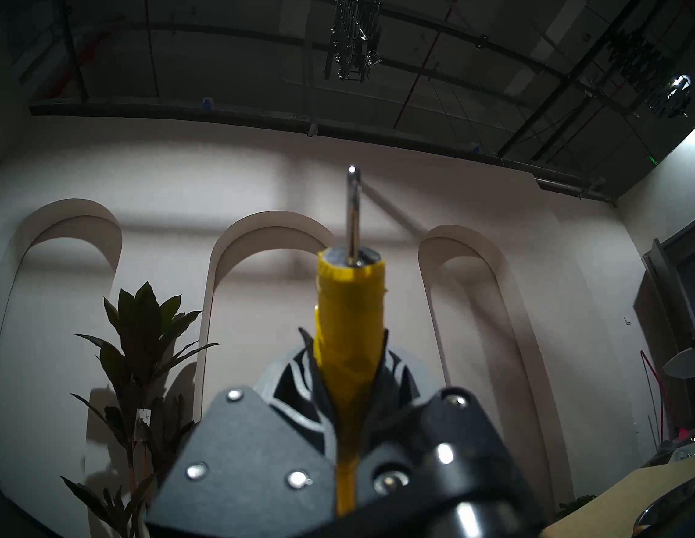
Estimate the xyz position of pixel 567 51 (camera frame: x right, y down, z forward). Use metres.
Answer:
(2.980, -2.922, 3.167)

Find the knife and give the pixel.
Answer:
(690,365)

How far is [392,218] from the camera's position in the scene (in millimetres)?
2101

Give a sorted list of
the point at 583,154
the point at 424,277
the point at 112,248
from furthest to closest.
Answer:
1. the point at 583,154
2. the point at 424,277
3. the point at 112,248

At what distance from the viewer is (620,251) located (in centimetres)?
309.2

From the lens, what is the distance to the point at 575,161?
4.66 metres

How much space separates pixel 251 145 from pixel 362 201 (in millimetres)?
912

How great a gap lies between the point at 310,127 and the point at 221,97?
208.1 cm

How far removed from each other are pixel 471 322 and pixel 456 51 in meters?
3.44

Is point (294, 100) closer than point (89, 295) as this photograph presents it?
No

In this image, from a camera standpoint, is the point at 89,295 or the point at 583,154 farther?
the point at 583,154

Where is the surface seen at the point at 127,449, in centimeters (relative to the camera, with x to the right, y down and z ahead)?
(-87.8, 73.0, 102.5)

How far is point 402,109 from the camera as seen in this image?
3.90m

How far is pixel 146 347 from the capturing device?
44.14 inches

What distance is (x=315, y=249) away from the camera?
203.2cm

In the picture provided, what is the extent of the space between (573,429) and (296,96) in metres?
4.34

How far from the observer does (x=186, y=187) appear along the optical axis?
1.78m

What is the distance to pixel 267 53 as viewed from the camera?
3.10 meters
